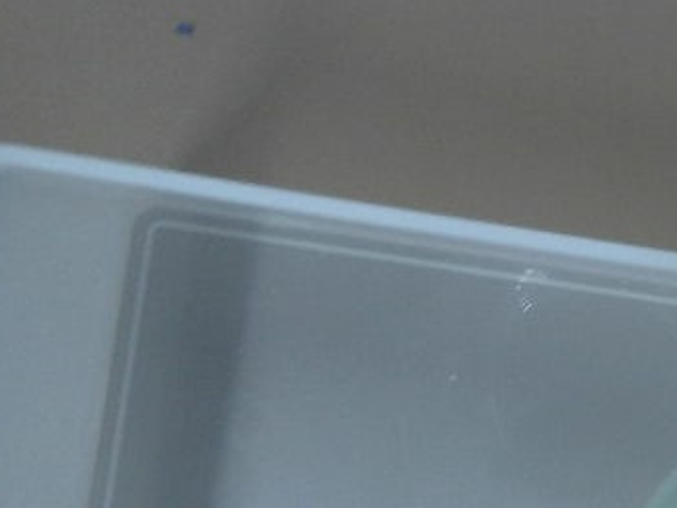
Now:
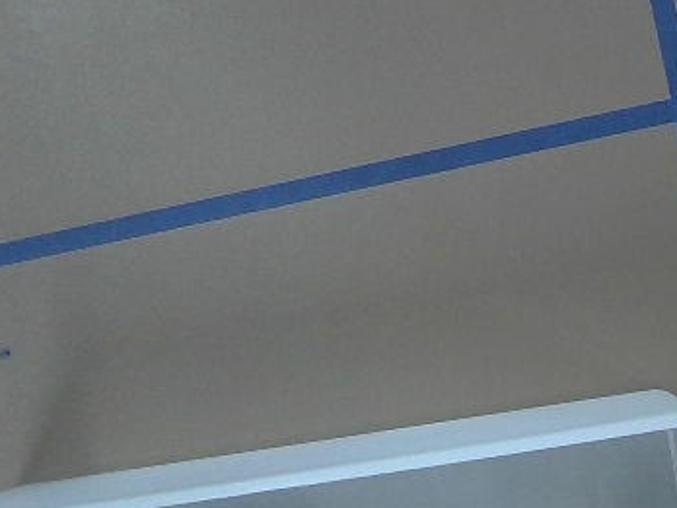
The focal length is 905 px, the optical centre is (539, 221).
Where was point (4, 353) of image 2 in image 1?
[183, 28]
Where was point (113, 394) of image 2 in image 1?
[320, 125]
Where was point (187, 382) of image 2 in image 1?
[419, 142]
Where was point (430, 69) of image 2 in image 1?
out of view
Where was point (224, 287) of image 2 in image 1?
[502, 45]
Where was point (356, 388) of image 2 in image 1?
[620, 215]
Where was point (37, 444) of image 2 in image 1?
[196, 155]
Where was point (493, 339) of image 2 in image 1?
out of view
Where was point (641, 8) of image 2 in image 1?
out of view
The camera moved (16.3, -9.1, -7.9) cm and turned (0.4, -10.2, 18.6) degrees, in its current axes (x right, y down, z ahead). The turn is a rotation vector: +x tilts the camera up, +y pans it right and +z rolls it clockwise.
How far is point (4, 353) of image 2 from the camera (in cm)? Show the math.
Match in image 1: (183, 28)
Lens distortion: small
Corrected for the turn = (183, 28) rotated by (-0.4, 10.2, -18.6) degrees = (318, 137)
Disparity in x = 318 - 4 = 314 px
Pixels from centre = 318 - 539 = -221 px
Depth = (focal length * move right - pixels from centre * move ahead) / disparity = (905 * 16.3 - (-221) * (-7.9)) / 314 = (14751.5 - 1745.9) / 314 = 13005.6 / 314 = 41.4 cm
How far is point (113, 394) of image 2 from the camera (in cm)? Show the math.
Match in image 1: (320, 125)
Lens distortion: small
Corrected for the turn = (320, 125) rotated by (-0.4, 10.2, -18.6) degrees = (465, 181)
Disparity in x = 465 - 113 = 352 px
Pixels from centre = 465 - 539 = -74 px
Depth = (focal length * move right - pixels from centre * move ahead) / disparity = (905 * 16.3 - (-74) * (-7.9)) / 352 = (14751.5 - 584.6) / 352 = 14166.9 / 352 = 40.2 cm
